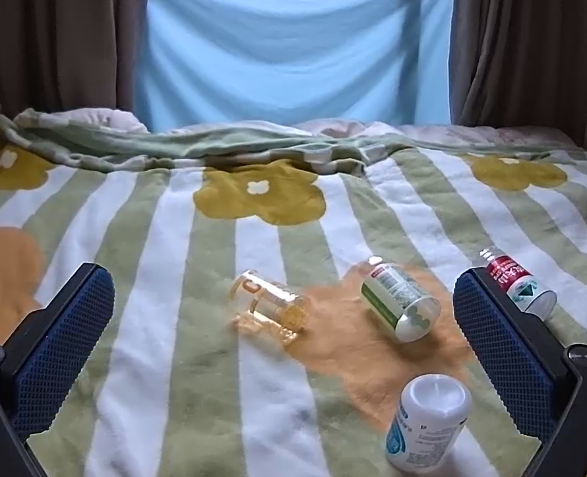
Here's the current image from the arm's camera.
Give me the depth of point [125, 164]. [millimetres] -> 792 millimetres
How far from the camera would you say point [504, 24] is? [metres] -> 1.036 metres
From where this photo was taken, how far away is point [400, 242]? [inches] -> 25.1 inches
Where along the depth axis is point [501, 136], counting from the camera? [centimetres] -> 111.0 centimetres
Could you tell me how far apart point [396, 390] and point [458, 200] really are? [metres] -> 0.442 metres
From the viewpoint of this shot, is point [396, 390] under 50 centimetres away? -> yes
